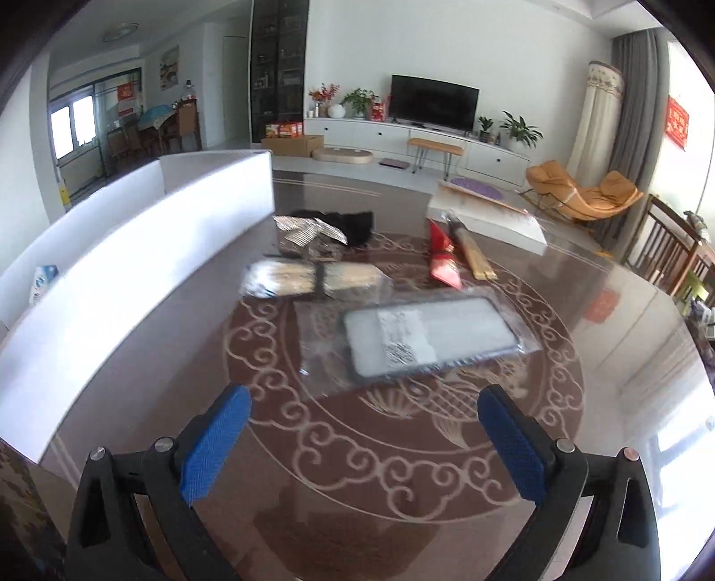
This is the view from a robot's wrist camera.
<question>So how far away from us is the spot at 192,202 in this picture? (in cm) Use a full sentence.</question>
<answer>The spot at 192,202 lies at roughly 25.0 cm from the camera.</answer>
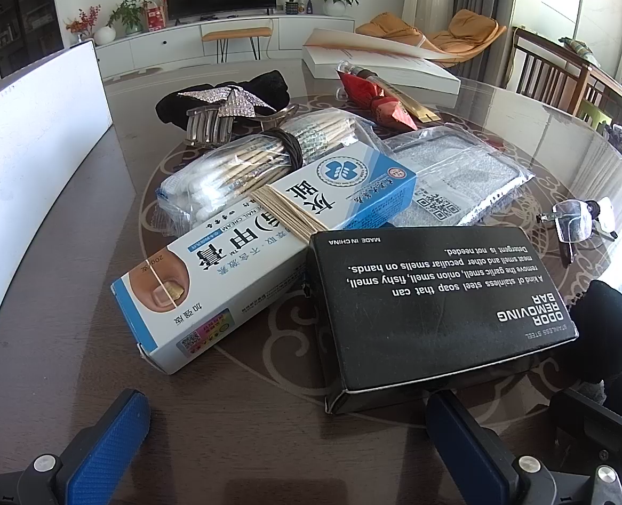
<question>So how far away from us is the spot at 328,84 in this picture? (in cm) Use a full sentence.</question>
<answer>The spot at 328,84 lies at roughly 36.8 cm from the camera.</answer>
